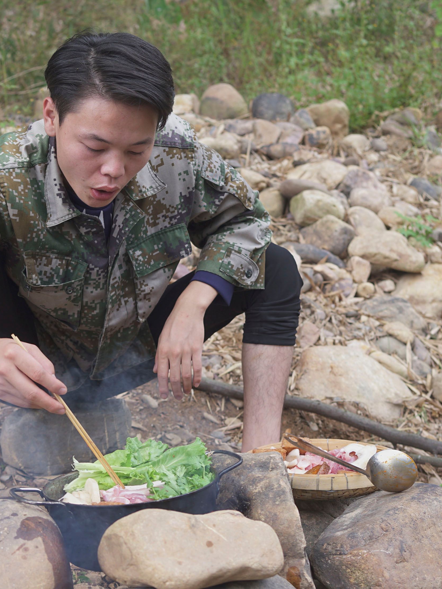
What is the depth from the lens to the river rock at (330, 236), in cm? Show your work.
Opposite edges: (301, 229), (347, 248)
Actual size across the line of sight ≈ 33.1 cm
Size in the image = √((347 − 301)² + (248 − 229)²) = 50 px
Focal length ≈ 700 px
Distance from the camera = focal length × actual size ÷ size in the image = 700 × 33.1 ÷ 50 = 463.4 cm
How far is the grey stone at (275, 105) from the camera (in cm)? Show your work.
Opposite edges: (251, 107), (293, 107)
Actual size across the line of sight ≈ 36.7 cm
Size in the image = 293 − 251 = 42 px
Distance from the camera = focal length × actual size ÷ size in the image = 700 × 36.7 ÷ 42 = 611.7 cm
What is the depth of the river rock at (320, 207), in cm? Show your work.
Opposite edges: (290, 211), (340, 202)
Actual size across the line of sight ≈ 34.9 cm
Size in the image = √((340 − 290)² + (211 − 202)²) = 51 px
Distance from the camera = focal length × actual size ÷ size in the image = 700 × 34.9 ÷ 51 = 479.0 cm
